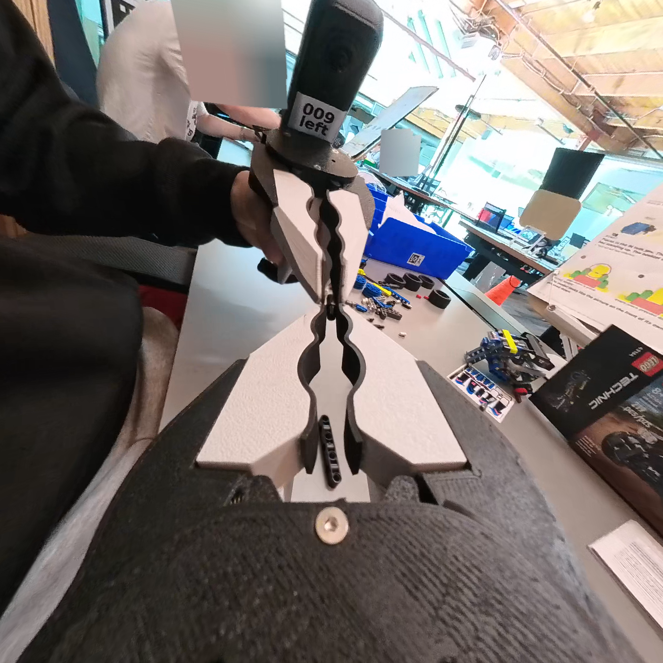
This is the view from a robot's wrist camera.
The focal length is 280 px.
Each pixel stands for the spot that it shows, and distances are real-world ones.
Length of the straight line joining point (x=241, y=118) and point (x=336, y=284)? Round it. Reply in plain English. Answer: Approximately 122 centimetres.
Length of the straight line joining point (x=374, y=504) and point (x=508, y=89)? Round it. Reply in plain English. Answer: Approximately 711 centimetres.
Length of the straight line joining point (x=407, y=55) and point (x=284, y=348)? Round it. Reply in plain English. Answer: Approximately 657 centimetres.
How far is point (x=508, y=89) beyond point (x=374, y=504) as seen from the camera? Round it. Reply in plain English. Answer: By about 480 centimetres.
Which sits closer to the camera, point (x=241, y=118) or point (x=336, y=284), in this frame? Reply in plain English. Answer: Going with point (x=336, y=284).
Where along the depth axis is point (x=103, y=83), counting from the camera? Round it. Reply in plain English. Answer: Point (x=103, y=83) sits about 94 centimetres away.
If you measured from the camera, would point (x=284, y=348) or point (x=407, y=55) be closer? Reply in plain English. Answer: The closer one is point (x=284, y=348).
